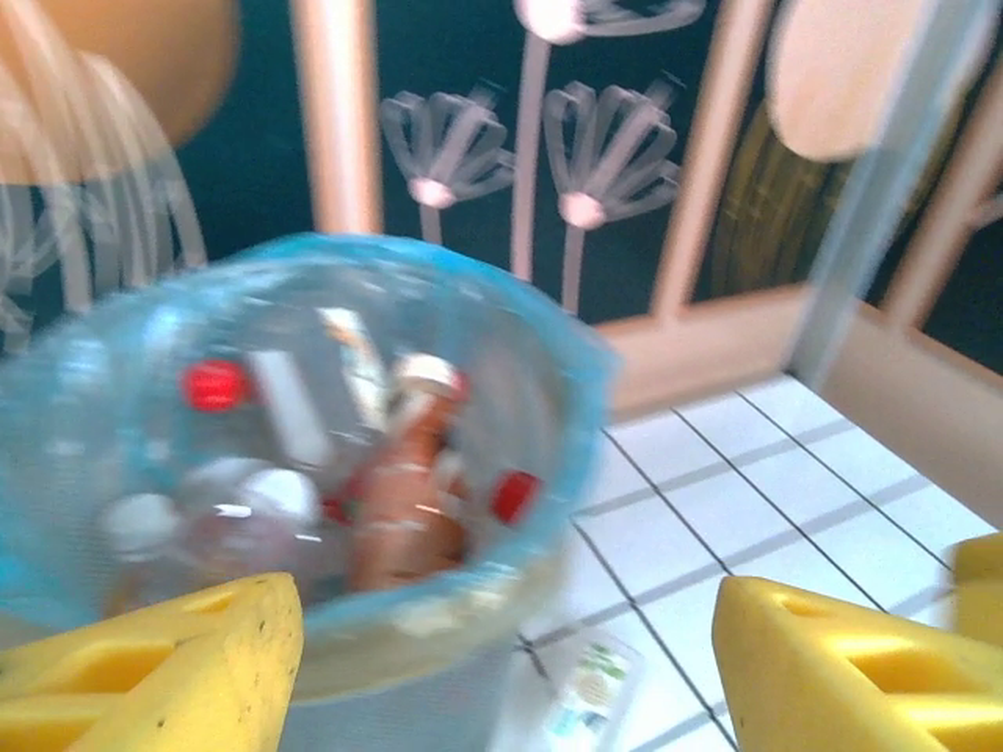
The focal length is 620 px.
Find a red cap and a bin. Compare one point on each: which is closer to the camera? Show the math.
Red cap: pixel (517, 486), depth ~ 29.5 cm
Bin: pixel (401, 669), depth ~ 18.7 cm
Compare the depths: 18.7 < 29.5
Answer: bin
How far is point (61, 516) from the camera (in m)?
0.268
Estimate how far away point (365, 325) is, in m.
0.379
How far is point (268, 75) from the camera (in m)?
0.401
